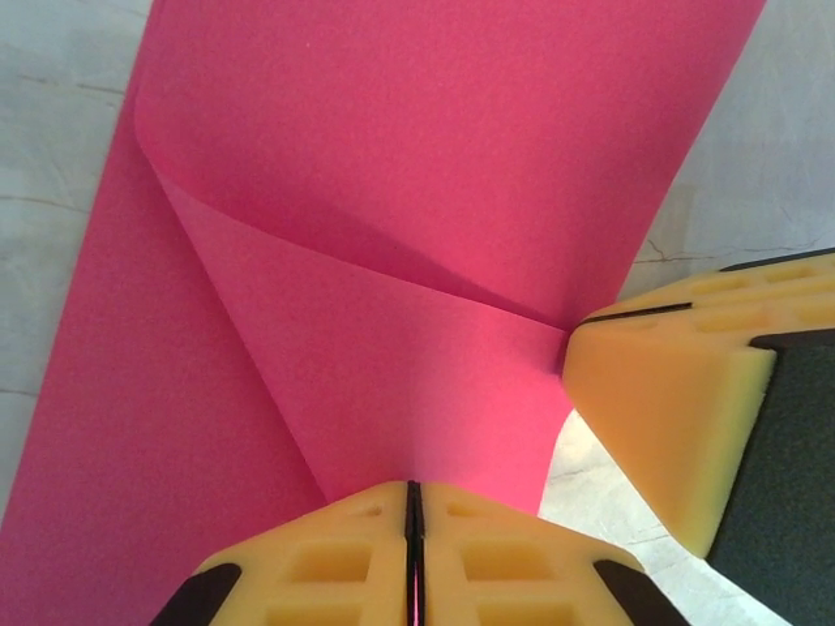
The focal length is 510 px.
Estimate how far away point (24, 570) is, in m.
0.07
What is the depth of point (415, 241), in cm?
8.4
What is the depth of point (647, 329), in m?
0.09
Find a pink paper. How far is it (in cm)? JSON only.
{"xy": [367, 202], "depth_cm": 7.9}
